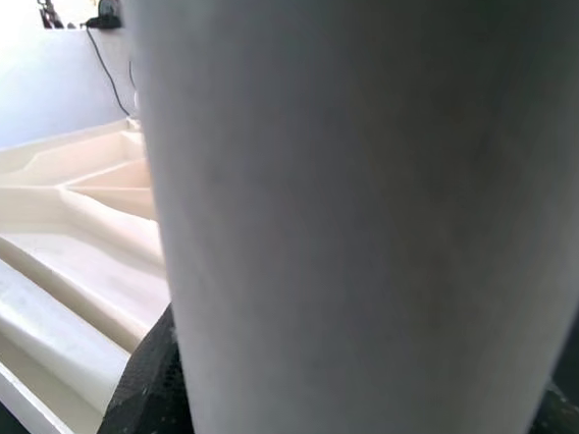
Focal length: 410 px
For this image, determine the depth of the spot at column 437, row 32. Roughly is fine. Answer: Looks like 5 cm.
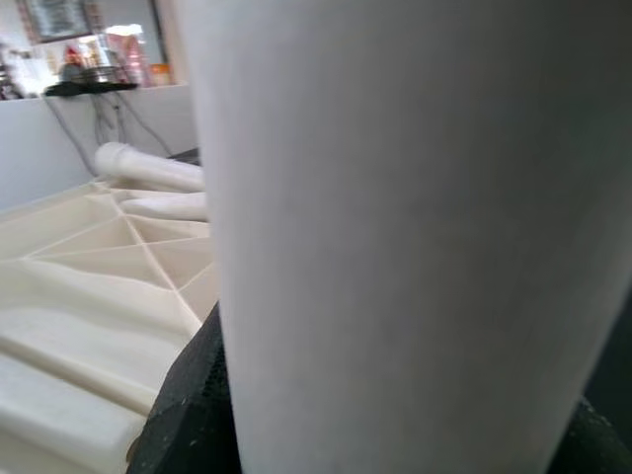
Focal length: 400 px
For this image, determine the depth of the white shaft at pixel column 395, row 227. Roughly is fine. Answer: Looks like 5 cm.
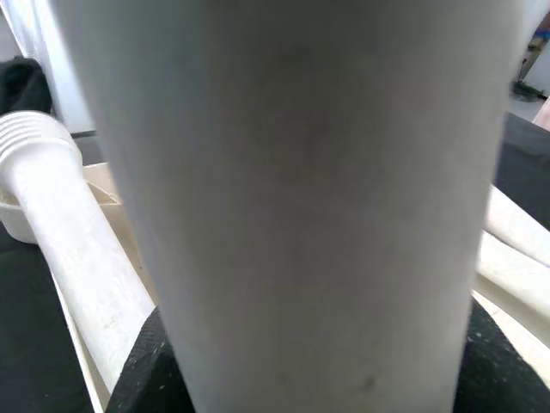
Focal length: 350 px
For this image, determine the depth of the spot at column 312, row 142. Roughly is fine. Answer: Looks like 6 cm.
